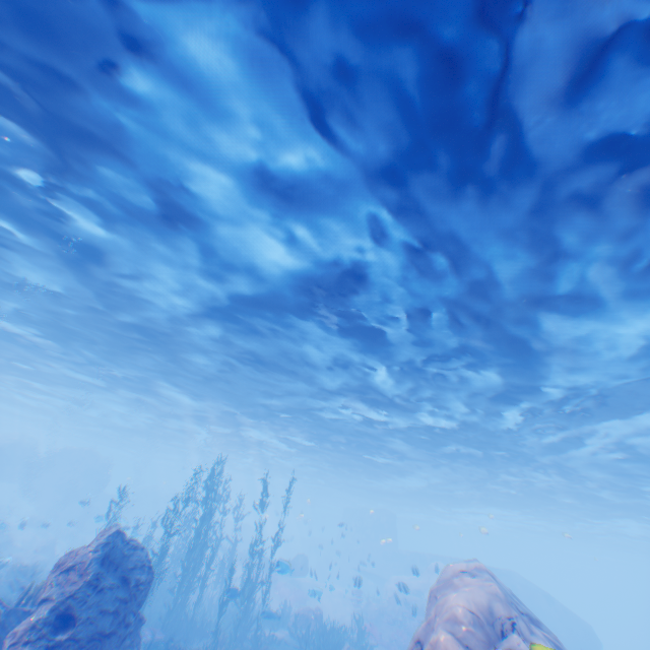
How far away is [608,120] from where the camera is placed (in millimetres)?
6109

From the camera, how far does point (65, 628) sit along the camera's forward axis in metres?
6.54

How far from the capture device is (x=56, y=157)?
9.00 metres

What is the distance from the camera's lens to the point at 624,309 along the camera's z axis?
32.5 feet

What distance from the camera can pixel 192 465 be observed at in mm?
58656

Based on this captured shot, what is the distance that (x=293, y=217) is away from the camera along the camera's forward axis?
9.27 metres

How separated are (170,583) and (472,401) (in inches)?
804

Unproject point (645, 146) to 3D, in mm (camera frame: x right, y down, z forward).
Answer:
(6266, -3486, 6355)

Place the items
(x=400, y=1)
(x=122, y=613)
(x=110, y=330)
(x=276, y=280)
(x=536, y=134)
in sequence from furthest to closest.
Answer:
1. (x=110, y=330)
2. (x=276, y=280)
3. (x=122, y=613)
4. (x=536, y=134)
5. (x=400, y=1)

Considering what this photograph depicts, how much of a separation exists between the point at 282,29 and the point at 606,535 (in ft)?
205

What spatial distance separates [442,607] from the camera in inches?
309

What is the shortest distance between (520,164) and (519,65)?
189 cm

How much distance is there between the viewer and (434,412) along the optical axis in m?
19.1

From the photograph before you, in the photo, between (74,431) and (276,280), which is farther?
(74,431)

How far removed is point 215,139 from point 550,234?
863 cm

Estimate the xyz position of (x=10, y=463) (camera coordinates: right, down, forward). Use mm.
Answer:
(-32824, 14476, 33938)

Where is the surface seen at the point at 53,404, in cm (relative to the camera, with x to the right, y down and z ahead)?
(-3033, 890, 3628)

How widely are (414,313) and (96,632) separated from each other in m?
11.7

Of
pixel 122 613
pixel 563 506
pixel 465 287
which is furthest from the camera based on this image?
pixel 563 506

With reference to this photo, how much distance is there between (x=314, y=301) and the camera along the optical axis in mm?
12289

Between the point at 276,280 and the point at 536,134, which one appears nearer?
the point at 536,134

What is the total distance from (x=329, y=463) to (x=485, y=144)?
35212 mm

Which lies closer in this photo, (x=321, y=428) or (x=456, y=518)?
(x=321, y=428)
